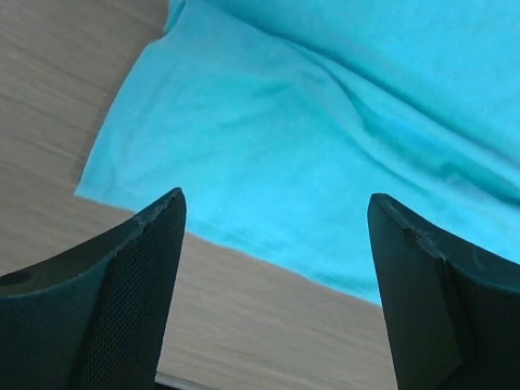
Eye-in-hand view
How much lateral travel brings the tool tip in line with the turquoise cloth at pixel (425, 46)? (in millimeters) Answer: right: 80
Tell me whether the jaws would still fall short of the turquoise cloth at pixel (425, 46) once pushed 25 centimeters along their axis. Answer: no
